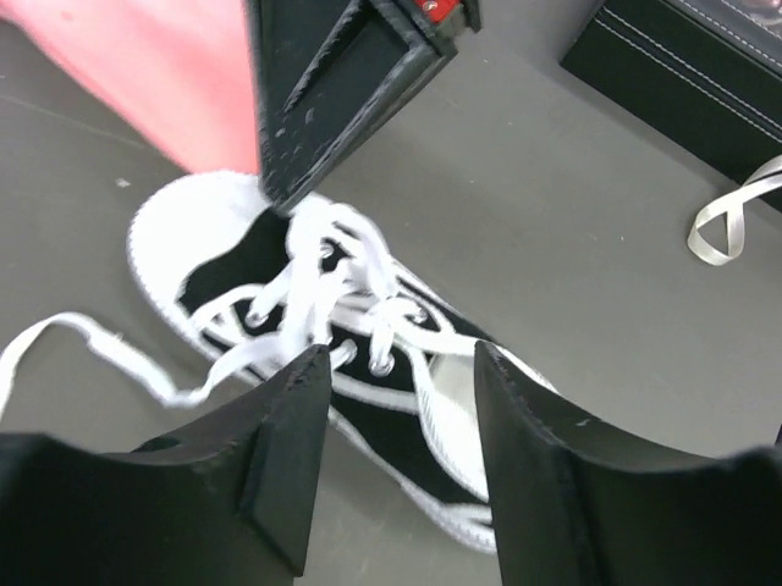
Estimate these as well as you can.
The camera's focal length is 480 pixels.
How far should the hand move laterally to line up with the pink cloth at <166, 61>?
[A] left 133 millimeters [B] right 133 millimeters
[A]
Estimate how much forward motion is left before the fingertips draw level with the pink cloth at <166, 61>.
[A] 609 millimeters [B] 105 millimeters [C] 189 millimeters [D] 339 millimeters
[C]
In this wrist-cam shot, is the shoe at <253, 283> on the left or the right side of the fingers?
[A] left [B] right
[A]
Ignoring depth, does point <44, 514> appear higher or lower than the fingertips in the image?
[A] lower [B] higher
[A]
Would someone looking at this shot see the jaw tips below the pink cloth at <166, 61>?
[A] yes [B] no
[A]
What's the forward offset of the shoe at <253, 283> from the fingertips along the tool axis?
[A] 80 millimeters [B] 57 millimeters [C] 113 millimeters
[B]
